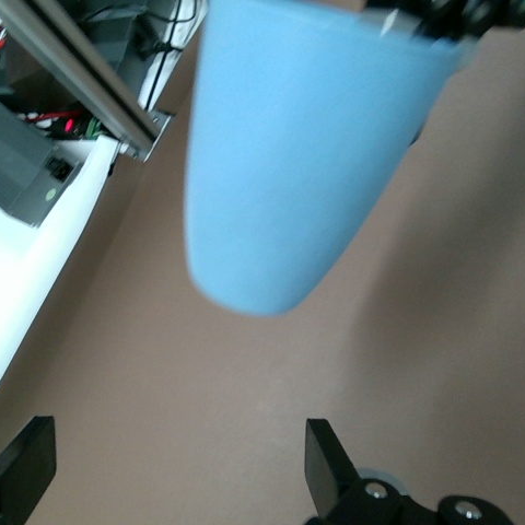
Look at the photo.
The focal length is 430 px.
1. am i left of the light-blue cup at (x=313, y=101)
yes
